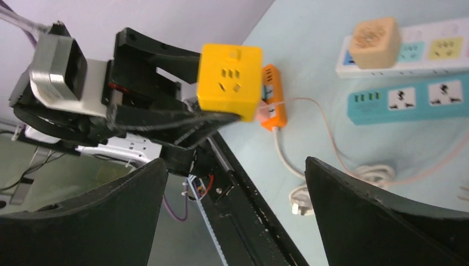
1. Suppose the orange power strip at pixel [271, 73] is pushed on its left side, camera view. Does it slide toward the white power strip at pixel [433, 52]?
yes
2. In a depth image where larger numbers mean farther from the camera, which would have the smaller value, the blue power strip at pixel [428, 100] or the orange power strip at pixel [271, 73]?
the blue power strip
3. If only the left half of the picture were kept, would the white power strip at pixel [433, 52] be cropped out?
yes
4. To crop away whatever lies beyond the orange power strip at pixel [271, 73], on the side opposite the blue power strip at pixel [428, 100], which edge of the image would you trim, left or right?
left
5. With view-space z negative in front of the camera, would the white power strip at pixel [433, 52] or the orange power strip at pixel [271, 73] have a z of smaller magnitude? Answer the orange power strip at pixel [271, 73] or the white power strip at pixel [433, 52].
the white power strip
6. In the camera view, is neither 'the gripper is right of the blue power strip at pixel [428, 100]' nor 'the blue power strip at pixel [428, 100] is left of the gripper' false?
no
